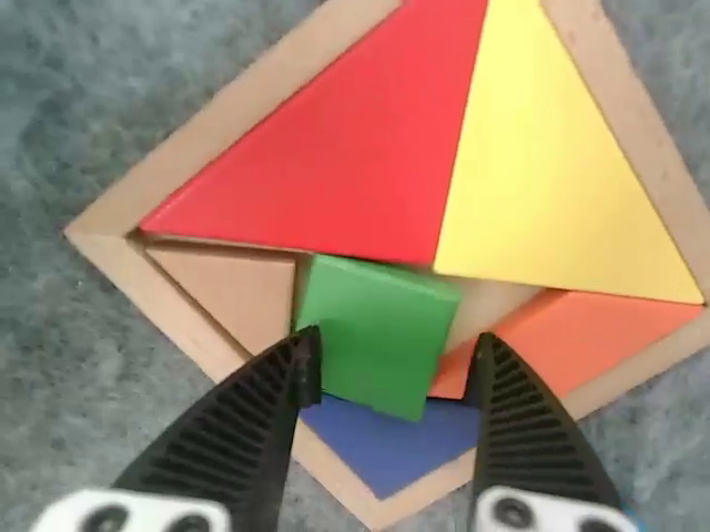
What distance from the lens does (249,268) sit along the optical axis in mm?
118

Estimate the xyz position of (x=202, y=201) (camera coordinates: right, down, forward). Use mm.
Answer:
(-36, -14, 111)

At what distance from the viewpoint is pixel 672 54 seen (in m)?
0.114

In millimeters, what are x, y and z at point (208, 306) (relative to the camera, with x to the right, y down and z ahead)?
(-38, 10, 121)

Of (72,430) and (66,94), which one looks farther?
(72,430)

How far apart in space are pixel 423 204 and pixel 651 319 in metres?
0.066

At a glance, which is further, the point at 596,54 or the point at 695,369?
the point at 695,369

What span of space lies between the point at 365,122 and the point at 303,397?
0.061 meters

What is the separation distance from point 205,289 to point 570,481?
86mm

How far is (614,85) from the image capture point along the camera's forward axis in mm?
106

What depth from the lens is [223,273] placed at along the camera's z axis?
118 millimetres

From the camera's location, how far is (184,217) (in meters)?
0.112

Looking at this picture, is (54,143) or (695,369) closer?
(54,143)

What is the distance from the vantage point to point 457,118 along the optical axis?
10.6 centimetres

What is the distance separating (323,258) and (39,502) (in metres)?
0.122

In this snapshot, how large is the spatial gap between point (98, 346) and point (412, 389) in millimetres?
84

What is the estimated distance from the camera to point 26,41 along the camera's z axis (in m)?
0.108

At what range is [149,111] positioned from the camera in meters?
0.114

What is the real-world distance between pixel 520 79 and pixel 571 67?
0.011 m

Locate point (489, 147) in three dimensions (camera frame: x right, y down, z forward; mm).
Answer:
(27, -26, 109)

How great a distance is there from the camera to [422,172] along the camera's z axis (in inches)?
4.33
